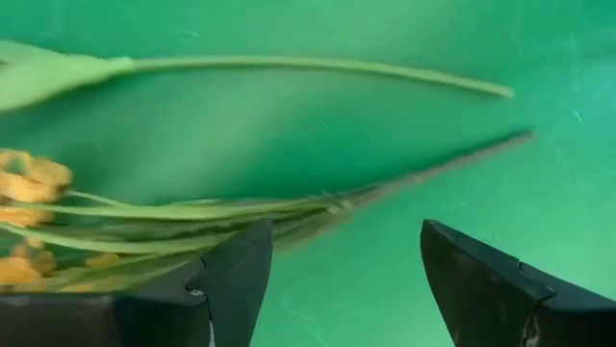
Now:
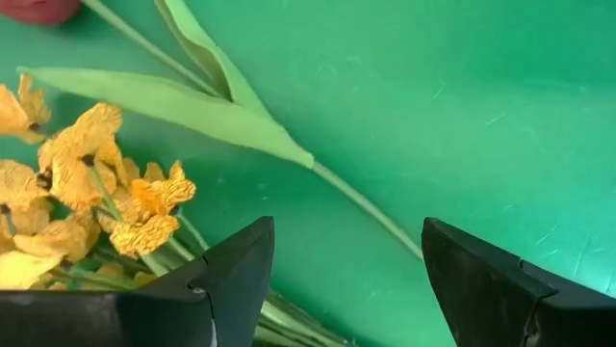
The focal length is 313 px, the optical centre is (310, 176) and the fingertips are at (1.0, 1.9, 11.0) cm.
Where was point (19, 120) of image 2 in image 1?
out of view
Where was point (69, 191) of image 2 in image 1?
out of view
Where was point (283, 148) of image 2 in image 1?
[94, 72]
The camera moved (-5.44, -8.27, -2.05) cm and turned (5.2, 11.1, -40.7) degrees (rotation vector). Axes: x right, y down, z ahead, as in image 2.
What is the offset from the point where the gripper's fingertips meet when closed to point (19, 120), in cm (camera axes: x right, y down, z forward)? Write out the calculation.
Same point in image 1: out of view, so can't triangulate
Depth ≈ 12.6 cm
Right of the camera ≈ -11.9 cm
Down from the camera ≈ -2.3 cm
From the fingertips = (right, down, depth) - fingertips = (-11.9, -2.3, 12.6) - (1.0, 1.9, 11.0) = (-12.9, -4.2, 1.6) cm
Between the fingers? no
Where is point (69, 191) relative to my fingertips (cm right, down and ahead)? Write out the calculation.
Same point in image 1: out of view, so can't triangulate
Depth ≈ 11.0 cm
Right of the camera = (x - centre x) · depth / focal length = (69 - 310) · 11.0 / 313 = -8.5 cm
Down from the camera = (y - centre y) · depth / focal length = (191 - 176) · 11.0 / 313 = 0.5 cm
From the fingertips = (right, down, depth) - fingertips = (-8.5, 0.5, 11.0) - (1.0, 1.9, 11.0) = (-9.5, -1.4, 0.0) cm
Between the fingers? no
